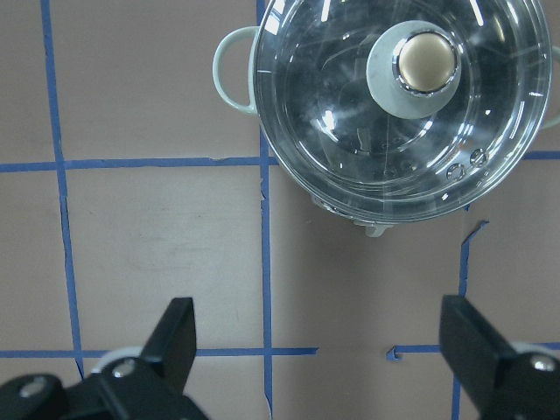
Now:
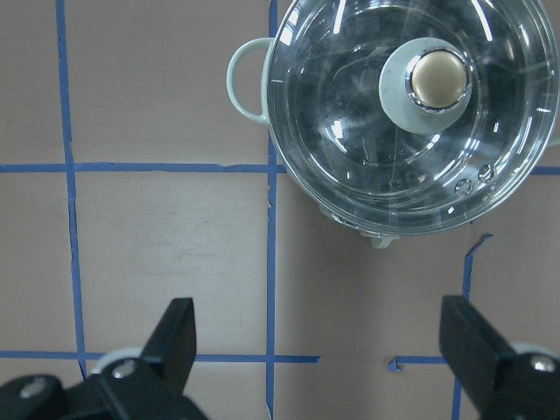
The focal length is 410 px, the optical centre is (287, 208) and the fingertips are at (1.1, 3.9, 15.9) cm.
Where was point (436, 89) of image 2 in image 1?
[424, 72]
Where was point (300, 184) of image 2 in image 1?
[291, 175]
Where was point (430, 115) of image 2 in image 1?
[419, 99]
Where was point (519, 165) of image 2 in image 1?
[512, 150]
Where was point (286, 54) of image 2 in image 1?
[272, 43]
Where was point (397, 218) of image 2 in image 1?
[391, 206]
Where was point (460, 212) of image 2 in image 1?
[454, 198]
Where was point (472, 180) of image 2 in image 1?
[465, 165]
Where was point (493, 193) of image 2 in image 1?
[487, 178]
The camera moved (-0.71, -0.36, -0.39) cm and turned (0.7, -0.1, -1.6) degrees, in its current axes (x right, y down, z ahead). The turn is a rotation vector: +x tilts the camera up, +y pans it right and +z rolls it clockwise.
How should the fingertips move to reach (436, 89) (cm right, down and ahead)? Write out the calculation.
In image 1: (424, 72)
Lens distortion: small
With the camera's turn undone = (424, 72) rotated by (-0.7, 0.1, 1.6) degrees = (428, 81)
Shift in x = 428 - 436 = -8 px, too small to triangulate
Estimated depth ~ 27.5 cm
Right of the camera = (x - centre x) * depth / focal length = (436 - 287) * 27.5 / 410 = 10.0 cm
Down from the camera = (y - centre y) * depth / focal length = (89 - 208) * 27.5 / 410 = -8.0 cm
From the fingertips = (right, down, depth) - fingertips = (10.0, -8.0, 27.5) - (1.1, 3.9, 15.9) = (8.9, -11.9, 11.6) cm
Would the fingertips close on that exact spot? no
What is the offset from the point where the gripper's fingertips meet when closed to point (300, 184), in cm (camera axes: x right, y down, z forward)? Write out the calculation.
In image 1: (291, 175)
Lens distortion: small
With the camera's turn undone = (291, 175) rotated by (-0.7, 0.1, 1.6) degrees = (293, 180)
Shift in x = 293 - 300 = -7 px, too small to triangulate
Estimated depth ~ 34.6 cm
Right of the camera = (x - centre x) * depth / focal length = (300 - 287) * 34.6 / 410 = 1.1 cm
Down from the camera = (y - centre y) * depth / focal length = (184 - 208) * 34.6 / 410 = -2.0 cm
From the fingertips = (right, down, depth) - fingertips = (1.1, -2.0, 34.6) - (1.1, 3.9, 15.9) = (0.0, -5.9, 18.7) cm
Would the fingertips close on that exact spot? no
